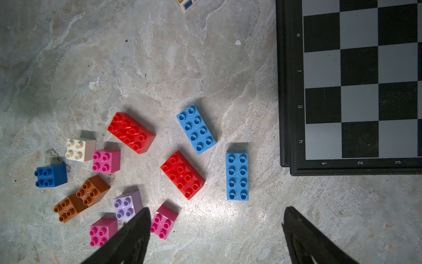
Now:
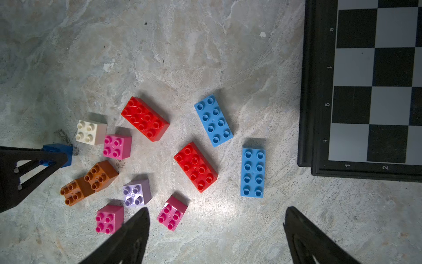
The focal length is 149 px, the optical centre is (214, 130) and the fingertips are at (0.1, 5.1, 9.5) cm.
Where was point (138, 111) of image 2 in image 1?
[123, 125]
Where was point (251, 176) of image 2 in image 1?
[236, 180]
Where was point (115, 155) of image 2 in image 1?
[104, 170]
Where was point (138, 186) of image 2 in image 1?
[128, 198]
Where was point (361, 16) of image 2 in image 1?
[325, 20]
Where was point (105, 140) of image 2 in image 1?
[94, 156]
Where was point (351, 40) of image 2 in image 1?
[318, 44]
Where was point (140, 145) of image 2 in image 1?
[128, 158]
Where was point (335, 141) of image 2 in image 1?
[310, 141]
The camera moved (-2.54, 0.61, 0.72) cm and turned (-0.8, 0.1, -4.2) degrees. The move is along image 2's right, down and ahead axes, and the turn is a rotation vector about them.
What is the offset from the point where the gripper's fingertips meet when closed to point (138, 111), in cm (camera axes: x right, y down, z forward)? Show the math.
In image 1: (123, 125)
Lens distortion: small
With the camera's turn undone = (123, 125) rotated by (0.8, -0.1, 4.2) degrees = (123, 116)
Disparity in x = 123 - 138 = -15 px
Pixels from centre = 123 - 214 = -91 px
Depth = (focal length * move right - pixels from centre * move ahead) / disparity = (149 * (-2.54) - (-91) * 0.72) / (-15) = (-378.46 - (-65.52)) / (-15) = -312.94 / (-15) = 20.9 cm
Right of the camera: about -10.9 cm
Down from the camera: about -2.5 cm
Offset = (right, down, depth) - fingertips = (-10.9, -2.5, 20.9) - (0.1, 5.1, 9.5) = (-11.0, -7.6, 11.4) cm
Between the fingers? no
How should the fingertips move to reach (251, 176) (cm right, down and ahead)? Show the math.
In image 1: (236, 180)
Lens distortion: small
With the camera's turn undone = (236, 180) rotated by (0.8, -0.1, 4.2) degrees = (232, 179)
Disparity in x = 232 - 251 = -19 px
Pixels from centre = 232 - 214 = 18 px
Depth = (focal length * move right - pixels from centre * move ahead) / disparity = (149 * (-2.54) - 18 * 0.72) / (-19) = (-378.46 - 12.96) / (-19) = -391.42 / (-19) = 20.6 cm
Right of the camera: about 5.1 cm
Down from the camera: about 6.0 cm
Offset = (right, down, depth) - fingertips = (5.1, 6.0, 20.6) - (0.1, 5.1, 9.5) = (5.0, 0.9, 11.1) cm
Between the fingers? no
